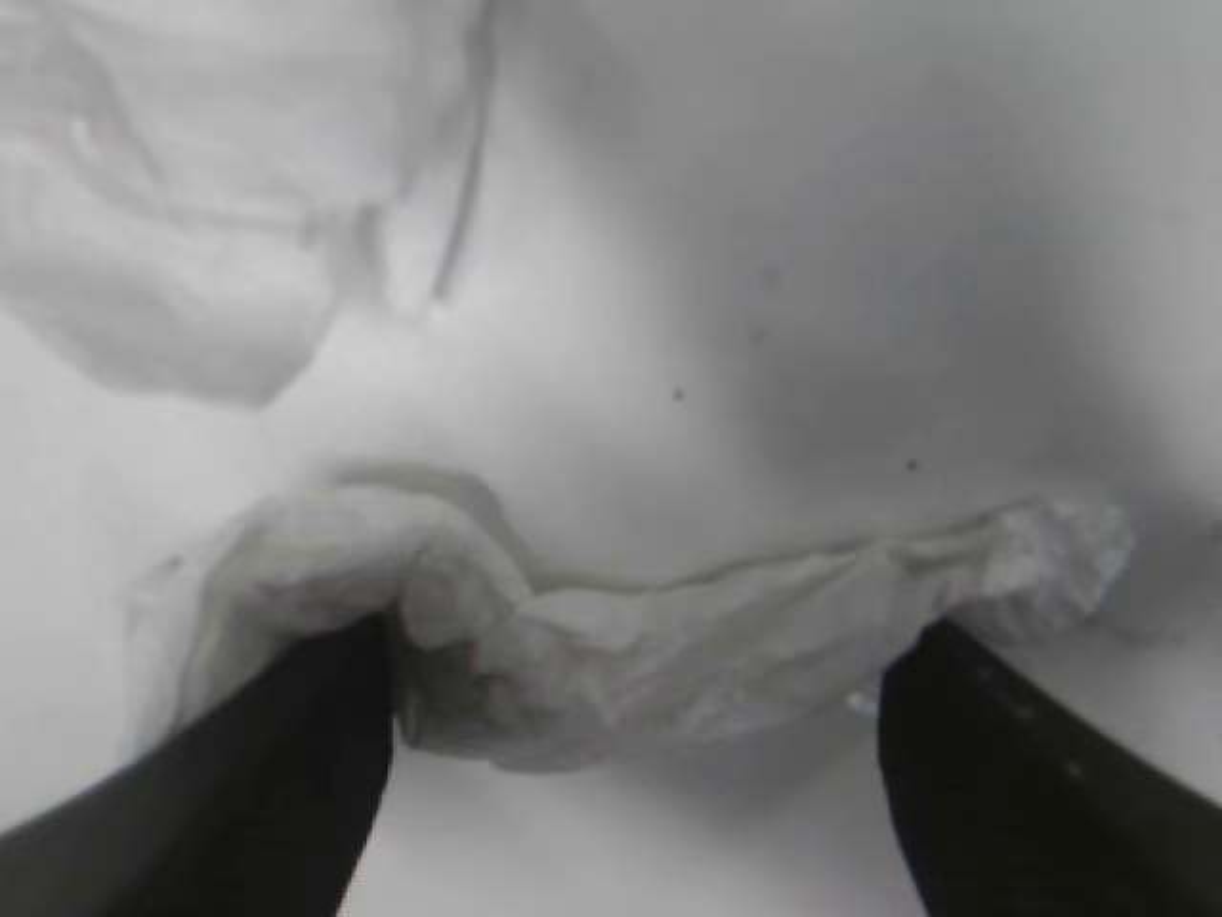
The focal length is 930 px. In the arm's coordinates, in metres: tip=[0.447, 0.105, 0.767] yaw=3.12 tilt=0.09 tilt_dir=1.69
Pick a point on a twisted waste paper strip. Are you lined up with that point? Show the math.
Twisted waste paper strip: at (724, 623)
Going straight down, the gripper lands at: (633, 684)
Gap right in the image ≈ 0.011 m
Gap up in the image ≈ 0.012 m
Image right, in the arm's axes = (cos(yaw), sin(yaw)) = (cos(3.12), sin(3.12)) = (-1.000, 0.022)
Image up, in the arm's axes = (-sin(yaw), cos(yaw)) = (-0.022, -1.000)
Move = gap right × image right + gap up × image up = 0.011 × (-1.000, 0.022) + 0.012 × (-0.022, -1.000) = (-0.011, -0.012) m
New position = tip + move = (0.447, 0.105) + (-0.011, -0.012) = (0.436, 0.093) m
Length of the move = √((-0.011)² + (-0.012)²) = 0.016 m
Lined up (within 0.02 m)? 0.016 < 0.02, so yes
